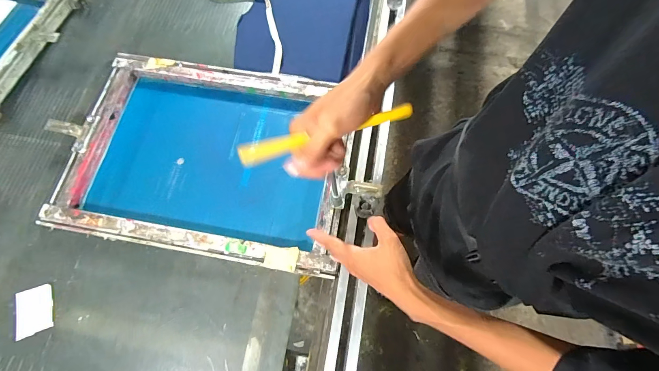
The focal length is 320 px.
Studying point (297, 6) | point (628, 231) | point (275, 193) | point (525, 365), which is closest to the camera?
point (628, 231)

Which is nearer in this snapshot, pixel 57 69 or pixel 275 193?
pixel 275 193

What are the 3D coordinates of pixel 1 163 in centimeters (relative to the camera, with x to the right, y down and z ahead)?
(-68.8, -4.5, 66.1)

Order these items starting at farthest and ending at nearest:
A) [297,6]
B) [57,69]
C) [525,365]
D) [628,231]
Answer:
1. [297,6]
2. [57,69]
3. [525,365]
4. [628,231]

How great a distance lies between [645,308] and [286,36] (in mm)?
878

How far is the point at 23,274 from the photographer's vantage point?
1.919 feet

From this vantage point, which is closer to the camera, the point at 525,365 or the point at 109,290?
the point at 525,365

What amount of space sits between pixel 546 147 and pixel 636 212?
80 mm

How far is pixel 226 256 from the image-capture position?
564mm

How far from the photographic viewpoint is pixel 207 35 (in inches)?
29.35

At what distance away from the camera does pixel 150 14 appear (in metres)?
0.76

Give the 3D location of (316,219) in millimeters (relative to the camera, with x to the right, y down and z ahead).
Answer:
(-24, 63, 583)

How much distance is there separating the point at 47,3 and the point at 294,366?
980 millimetres

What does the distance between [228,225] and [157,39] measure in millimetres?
473

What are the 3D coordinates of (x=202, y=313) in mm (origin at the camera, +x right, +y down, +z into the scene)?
(-221, 223, 550)

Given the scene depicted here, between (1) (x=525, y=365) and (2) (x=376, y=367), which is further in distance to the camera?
(2) (x=376, y=367)

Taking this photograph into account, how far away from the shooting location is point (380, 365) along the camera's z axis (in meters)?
1.23

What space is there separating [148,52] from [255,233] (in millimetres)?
495

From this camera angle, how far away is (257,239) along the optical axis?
0.59 meters

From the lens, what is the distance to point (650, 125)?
0.21 metres

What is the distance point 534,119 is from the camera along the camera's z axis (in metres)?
0.31

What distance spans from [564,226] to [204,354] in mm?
550

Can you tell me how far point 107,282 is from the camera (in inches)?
22.68
